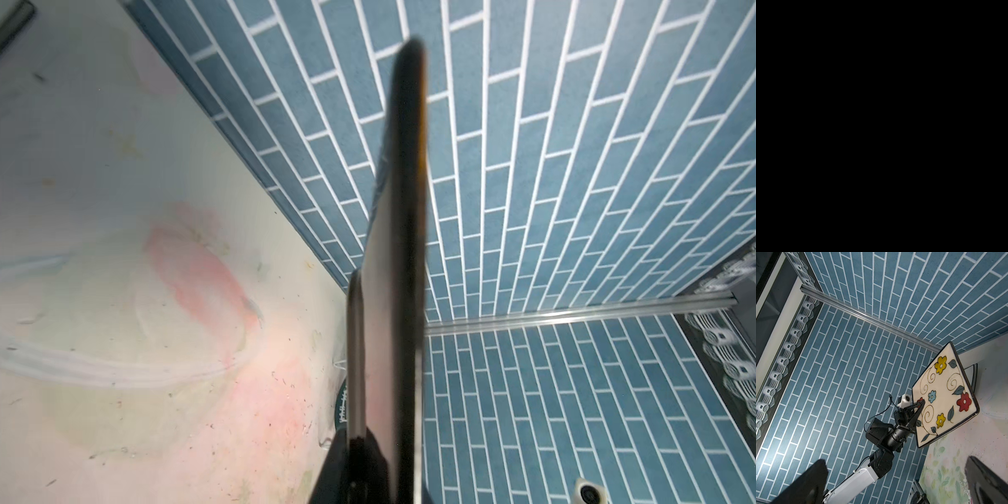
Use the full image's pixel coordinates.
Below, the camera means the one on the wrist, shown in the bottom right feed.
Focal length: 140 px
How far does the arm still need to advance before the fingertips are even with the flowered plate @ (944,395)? About 9.4 inches
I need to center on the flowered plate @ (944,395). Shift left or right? Right
